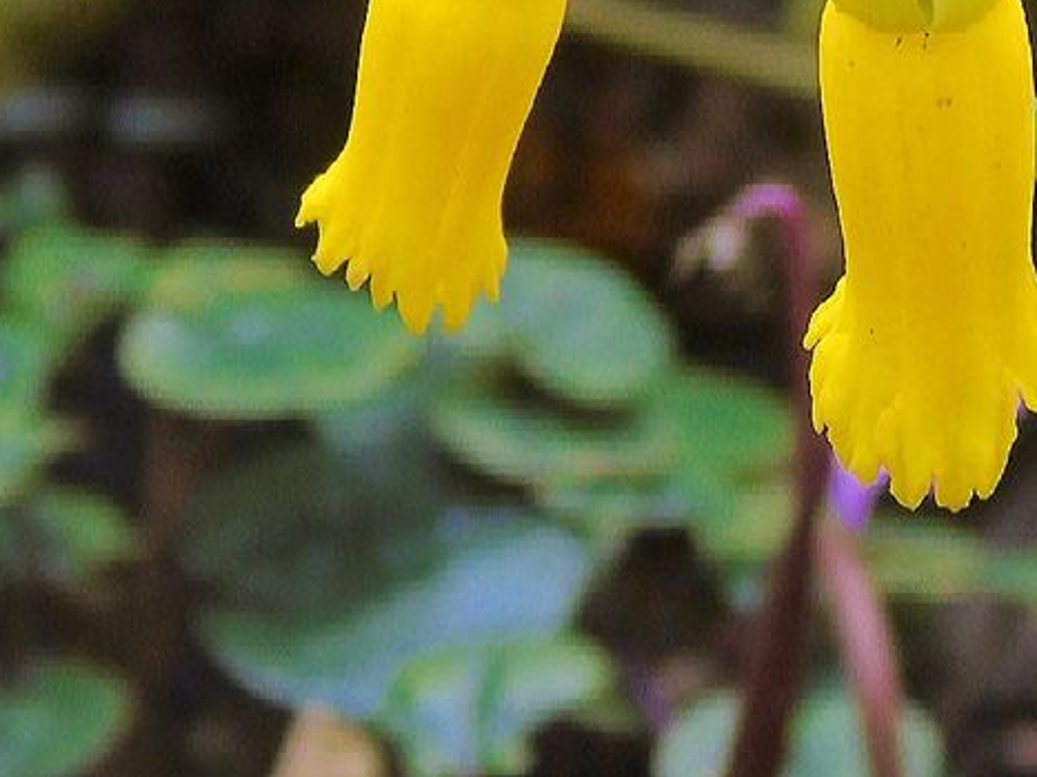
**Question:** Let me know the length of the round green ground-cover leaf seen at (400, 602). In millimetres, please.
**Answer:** Probably 24 mm.

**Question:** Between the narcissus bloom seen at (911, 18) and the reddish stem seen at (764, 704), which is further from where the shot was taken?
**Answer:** The reddish stem, by depth.

